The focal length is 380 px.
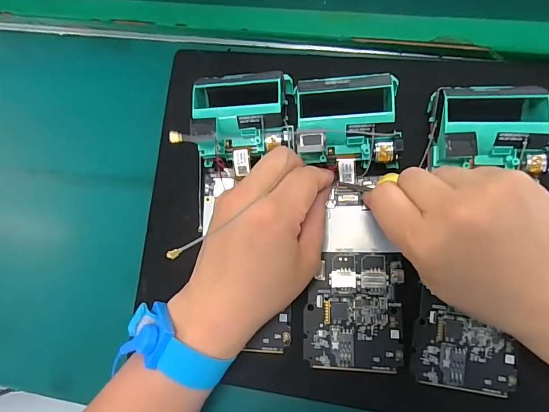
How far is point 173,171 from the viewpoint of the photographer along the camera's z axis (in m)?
0.297

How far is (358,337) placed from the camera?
255 mm

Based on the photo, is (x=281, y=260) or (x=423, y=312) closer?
(x=281, y=260)

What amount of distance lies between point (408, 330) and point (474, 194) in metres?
0.118

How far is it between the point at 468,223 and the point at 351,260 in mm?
98

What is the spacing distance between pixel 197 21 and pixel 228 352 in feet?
0.779

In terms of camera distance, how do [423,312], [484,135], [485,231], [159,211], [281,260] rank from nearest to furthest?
[485,231] → [281,260] → [484,135] → [423,312] → [159,211]

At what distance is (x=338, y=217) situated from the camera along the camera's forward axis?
10.66 inches

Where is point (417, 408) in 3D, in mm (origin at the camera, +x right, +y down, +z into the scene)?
(96, 136, 258)

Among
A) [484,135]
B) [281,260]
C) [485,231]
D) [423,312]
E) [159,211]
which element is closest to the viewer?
[485,231]

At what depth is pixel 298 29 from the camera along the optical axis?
288 mm

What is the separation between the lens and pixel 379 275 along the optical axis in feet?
0.846

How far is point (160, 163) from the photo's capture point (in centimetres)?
29.7

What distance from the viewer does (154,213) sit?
295 mm

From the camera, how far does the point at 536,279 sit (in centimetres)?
18.5

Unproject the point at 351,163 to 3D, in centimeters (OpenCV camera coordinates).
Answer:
(5.2, -2.9, 25.8)

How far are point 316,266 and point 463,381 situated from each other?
12.3 centimetres

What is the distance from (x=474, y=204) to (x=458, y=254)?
2.5 centimetres

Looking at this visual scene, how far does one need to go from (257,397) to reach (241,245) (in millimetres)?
147

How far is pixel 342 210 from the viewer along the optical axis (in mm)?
271

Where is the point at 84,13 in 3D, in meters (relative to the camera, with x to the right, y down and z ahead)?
(-0.153, -0.155, 0.307)

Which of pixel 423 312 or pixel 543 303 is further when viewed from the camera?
pixel 423 312
